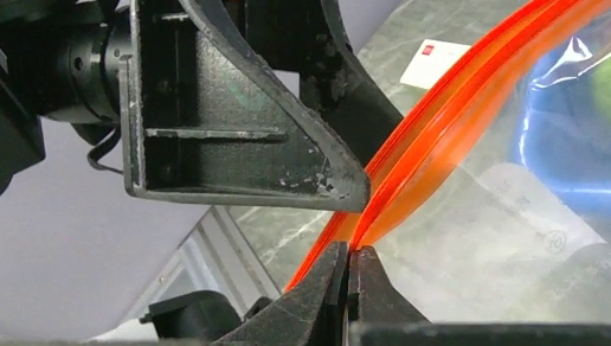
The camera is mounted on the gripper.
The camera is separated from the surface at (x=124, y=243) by 27.1 inches.
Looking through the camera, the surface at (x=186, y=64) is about 7.5 inches away.
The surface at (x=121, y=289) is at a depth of 28.4 inches.
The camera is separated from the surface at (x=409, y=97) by 22.3 inches.
